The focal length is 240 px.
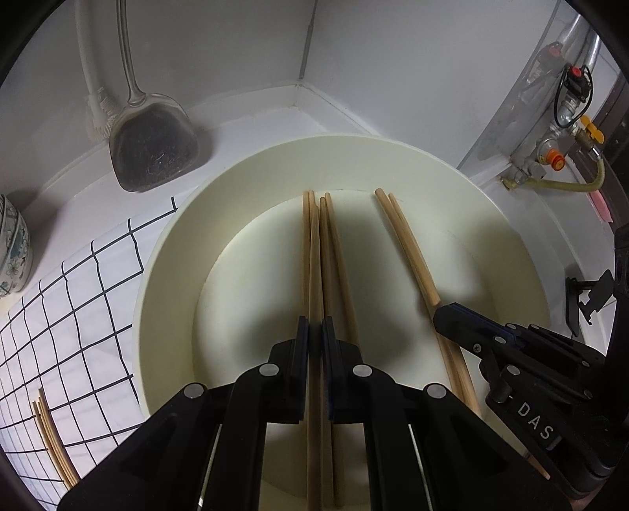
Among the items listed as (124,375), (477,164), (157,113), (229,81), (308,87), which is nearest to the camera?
(124,375)

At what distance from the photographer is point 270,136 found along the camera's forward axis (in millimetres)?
277

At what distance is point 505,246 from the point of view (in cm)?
17.4

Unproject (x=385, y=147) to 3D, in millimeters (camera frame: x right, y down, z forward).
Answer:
(60, -96, 180)

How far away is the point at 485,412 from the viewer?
137 mm

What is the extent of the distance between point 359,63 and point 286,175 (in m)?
0.18

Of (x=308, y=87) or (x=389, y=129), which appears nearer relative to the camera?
(x=389, y=129)

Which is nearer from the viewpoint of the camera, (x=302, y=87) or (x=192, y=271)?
(x=192, y=271)

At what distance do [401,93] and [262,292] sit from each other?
0.23m

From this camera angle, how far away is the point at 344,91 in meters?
0.25

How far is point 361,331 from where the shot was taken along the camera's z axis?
6.37 inches

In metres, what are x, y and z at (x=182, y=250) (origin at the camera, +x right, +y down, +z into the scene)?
(-0.076, -0.007, 0.123)

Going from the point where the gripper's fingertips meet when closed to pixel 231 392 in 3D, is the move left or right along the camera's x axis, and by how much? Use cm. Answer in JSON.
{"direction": "left", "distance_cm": 2.9}

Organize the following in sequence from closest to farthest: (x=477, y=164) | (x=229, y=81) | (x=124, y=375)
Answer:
(x=124, y=375) < (x=477, y=164) < (x=229, y=81)

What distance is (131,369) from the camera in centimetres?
13.8

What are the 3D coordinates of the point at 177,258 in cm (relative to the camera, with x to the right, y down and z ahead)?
(-7.7, -0.3, 12.1)

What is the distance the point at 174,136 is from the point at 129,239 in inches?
4.23

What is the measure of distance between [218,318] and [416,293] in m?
0.15

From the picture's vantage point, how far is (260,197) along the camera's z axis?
17.4cm

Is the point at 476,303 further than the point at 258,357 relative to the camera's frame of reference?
Yes

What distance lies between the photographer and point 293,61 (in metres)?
0.26

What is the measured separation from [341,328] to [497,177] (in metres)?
0.43

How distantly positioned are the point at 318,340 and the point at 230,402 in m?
0.07

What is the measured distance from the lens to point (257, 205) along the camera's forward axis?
0.18 m

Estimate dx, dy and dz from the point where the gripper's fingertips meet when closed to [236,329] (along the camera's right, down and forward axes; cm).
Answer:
(-5.1, 1.0, 1.9)

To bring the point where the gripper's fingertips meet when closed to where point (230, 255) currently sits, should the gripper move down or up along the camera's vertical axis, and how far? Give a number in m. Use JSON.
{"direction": "up", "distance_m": 0.040}

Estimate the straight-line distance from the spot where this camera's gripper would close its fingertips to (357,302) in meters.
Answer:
0.05
